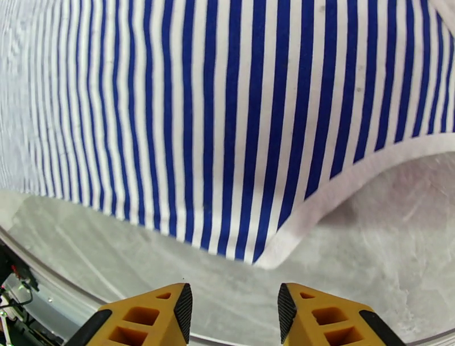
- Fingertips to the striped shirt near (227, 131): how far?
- Approximately 6.8 centimeters.
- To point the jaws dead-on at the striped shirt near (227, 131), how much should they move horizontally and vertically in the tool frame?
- Left by 0.5 centimeters / up by 5.5 centimeters.
